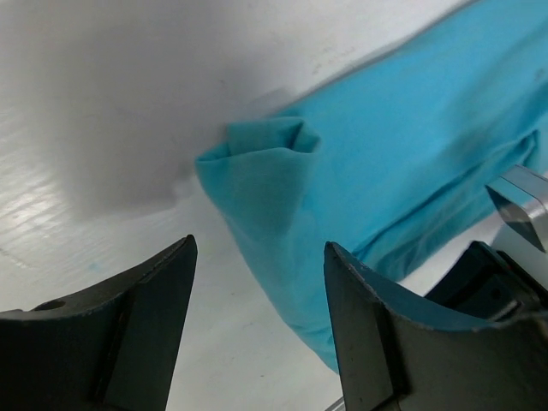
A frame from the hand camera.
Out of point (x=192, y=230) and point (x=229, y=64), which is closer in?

point (x=229, y=64)

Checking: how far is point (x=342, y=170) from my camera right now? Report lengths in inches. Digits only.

8.1

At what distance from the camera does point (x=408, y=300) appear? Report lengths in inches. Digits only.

3.3

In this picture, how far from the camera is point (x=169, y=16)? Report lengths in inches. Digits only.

4.9

